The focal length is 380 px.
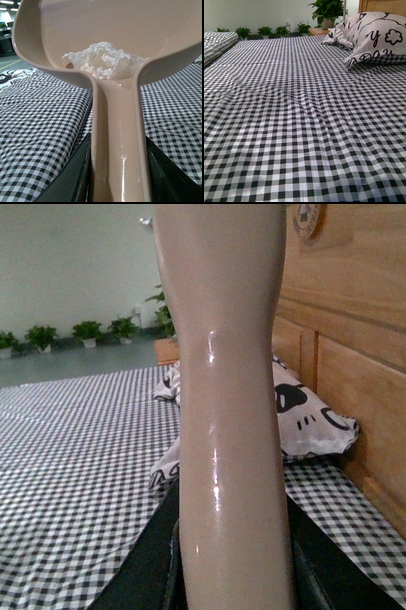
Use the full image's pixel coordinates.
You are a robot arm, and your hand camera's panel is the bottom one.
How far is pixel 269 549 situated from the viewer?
7.4cm

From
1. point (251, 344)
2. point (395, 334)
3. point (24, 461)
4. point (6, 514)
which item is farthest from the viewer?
point (24, 461)

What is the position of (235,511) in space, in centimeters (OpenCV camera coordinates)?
(0.7, 2.1, 7.6)

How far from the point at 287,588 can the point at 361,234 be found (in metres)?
0.689

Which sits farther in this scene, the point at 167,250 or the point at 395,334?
the point at 395,334

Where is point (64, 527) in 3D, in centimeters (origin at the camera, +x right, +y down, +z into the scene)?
(-25.2, 22.1, 67.8)

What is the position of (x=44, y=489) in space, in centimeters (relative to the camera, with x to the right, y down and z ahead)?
(-34.6, 17.9, 80.9)

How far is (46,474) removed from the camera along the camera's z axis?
2.837 ft

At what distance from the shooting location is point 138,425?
106.3 cm

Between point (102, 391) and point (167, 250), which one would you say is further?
point (102, 391)

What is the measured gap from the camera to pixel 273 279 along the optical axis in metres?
0.102

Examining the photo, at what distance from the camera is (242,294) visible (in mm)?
97

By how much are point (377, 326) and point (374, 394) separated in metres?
0.113

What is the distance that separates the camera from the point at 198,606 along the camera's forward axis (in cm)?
7.1

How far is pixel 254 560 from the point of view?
0.238 ft

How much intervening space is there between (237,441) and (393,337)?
1.904 feet

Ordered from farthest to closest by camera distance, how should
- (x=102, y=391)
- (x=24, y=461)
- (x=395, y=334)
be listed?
(x=102, y=391)
(x=24, y=461)
(x=395, y=334)

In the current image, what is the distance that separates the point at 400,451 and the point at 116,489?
532mm

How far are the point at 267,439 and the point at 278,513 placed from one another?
16 mm

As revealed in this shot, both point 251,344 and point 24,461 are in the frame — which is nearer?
point 251,344

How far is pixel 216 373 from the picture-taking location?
90 mm

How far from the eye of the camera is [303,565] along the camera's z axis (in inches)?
2.93

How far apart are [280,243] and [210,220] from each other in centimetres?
2.0
